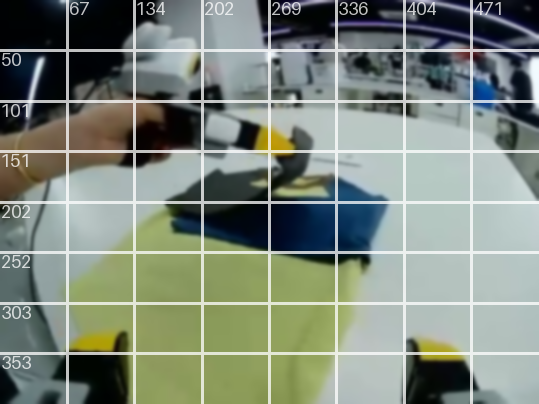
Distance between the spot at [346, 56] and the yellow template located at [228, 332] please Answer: About 483 centimetres.
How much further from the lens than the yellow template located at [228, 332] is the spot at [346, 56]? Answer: About 361 centimetres.
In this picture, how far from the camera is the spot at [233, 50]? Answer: About 261 centimetres.
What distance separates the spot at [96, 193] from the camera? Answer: About 57 centimetres.
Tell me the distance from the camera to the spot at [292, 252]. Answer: About 28 centimetres.
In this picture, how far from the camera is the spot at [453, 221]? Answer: About 29 centimetres.
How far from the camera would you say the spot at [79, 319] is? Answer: About 22 centimetres.
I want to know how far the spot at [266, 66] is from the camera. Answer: About 245 centimetres.
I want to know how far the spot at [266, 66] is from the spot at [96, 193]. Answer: About 244 centimetres.
